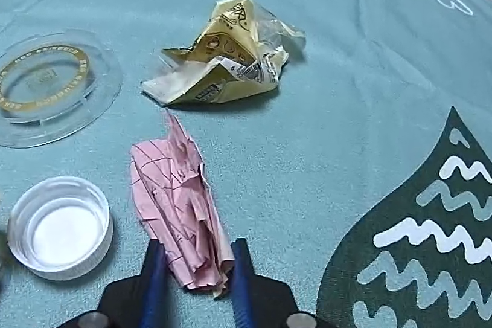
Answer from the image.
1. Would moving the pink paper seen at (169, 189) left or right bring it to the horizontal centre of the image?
Right.
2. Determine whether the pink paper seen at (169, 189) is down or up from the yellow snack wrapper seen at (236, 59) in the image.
Down.
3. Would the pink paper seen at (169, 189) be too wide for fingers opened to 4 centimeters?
No.
